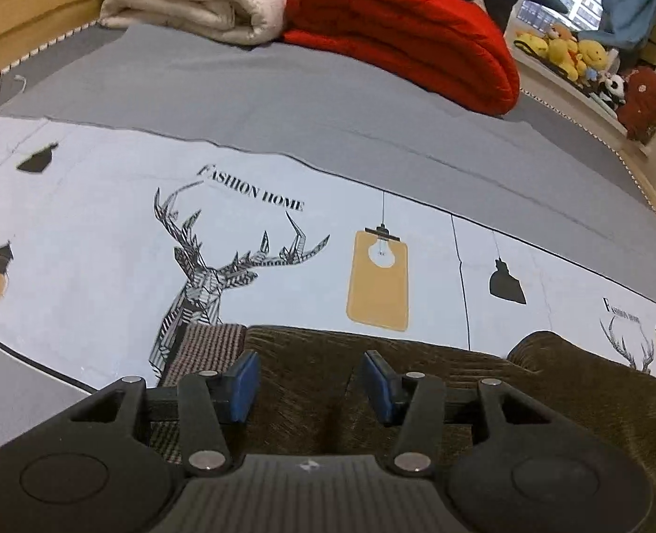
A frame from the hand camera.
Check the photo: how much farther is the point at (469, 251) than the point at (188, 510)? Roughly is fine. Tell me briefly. Depth difference is 14 inches.
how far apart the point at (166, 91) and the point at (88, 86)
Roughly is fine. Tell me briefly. Somewhere around 6 inches.
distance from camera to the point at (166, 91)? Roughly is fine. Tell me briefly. Close to 18 inches.
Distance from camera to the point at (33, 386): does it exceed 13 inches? no
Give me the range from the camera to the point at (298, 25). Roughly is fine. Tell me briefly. 26 inches, roughly.
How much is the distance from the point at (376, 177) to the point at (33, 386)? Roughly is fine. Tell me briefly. Roughly 17 inches.
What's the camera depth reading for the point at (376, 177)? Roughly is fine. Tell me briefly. Its depth is about 17 inches.
